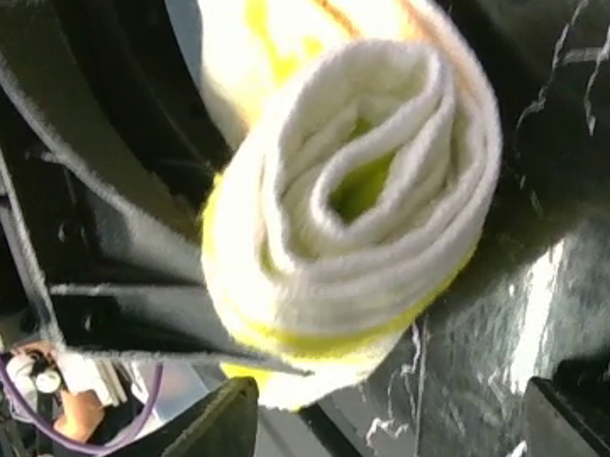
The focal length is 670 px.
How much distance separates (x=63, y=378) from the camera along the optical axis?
4.879 feet

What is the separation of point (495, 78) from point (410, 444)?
140 mm

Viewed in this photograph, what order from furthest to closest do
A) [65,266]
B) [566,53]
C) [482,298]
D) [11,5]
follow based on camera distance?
[65,266], [11,5], [482,298], [566,53]

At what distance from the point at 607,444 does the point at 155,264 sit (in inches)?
5.30

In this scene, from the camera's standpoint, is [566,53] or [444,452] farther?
[444,452]

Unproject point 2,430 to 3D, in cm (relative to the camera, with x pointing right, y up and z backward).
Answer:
(-60.3, -40.8, -137.6)

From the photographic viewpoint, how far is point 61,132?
7.10 inches

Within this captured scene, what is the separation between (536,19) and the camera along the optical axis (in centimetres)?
11.0

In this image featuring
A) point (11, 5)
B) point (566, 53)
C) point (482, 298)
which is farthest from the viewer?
point (11, 5)

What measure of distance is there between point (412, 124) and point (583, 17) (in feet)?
0.10

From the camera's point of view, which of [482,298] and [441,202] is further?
[482,298]

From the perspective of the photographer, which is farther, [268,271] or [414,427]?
[414,427]

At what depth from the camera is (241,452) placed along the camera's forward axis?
0.428 feet

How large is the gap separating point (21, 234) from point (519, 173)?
0.455 ft

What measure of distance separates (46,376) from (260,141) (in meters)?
1.48

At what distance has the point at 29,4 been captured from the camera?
0.18m

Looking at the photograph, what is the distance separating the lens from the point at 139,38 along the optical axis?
8.07 inches

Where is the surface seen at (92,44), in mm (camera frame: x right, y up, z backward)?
(-59, 51, -205)

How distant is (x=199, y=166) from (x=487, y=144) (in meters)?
0.11

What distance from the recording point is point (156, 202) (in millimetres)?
186

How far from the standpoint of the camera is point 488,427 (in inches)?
6.66

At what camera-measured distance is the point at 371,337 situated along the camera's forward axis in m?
0.12

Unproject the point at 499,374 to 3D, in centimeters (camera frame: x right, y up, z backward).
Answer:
(4.8, -3.6, -15.6)
